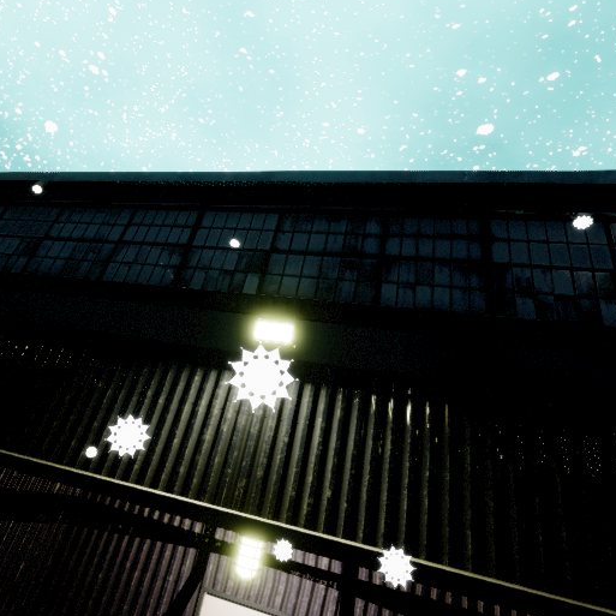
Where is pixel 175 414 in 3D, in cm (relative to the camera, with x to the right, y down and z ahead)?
(-142, 113, 406)

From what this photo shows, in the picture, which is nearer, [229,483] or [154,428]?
[229,483]

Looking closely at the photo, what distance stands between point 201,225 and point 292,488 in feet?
12.4

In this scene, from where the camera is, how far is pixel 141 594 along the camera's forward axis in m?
5.06

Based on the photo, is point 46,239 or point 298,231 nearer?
point 298,231

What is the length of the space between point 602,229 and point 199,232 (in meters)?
5.01

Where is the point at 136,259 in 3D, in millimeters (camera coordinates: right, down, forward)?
(-2506, -707, 5407)

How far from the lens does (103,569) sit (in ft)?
17.2

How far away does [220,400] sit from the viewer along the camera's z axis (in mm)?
4066

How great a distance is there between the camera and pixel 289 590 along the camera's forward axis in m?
4.89

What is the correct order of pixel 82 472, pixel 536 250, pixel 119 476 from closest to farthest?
pixel 82 472 → pixel 119 476 → pixel 536 250

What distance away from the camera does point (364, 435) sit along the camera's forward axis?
371 cm

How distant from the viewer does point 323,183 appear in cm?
524

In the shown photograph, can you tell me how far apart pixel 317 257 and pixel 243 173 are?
179 cm

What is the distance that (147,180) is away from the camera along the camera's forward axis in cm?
582

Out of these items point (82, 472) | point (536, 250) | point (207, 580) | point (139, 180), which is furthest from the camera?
point (139, 180)

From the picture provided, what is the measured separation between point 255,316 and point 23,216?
4.95 m

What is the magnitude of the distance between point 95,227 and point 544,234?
20.6 ft

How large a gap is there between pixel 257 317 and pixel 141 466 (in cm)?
195

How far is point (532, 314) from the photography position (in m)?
4.20

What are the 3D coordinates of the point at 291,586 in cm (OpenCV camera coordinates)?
(-23, 343, 490)

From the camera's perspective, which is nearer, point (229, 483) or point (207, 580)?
point (229, 483)

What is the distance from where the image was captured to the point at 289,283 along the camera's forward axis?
4.82m
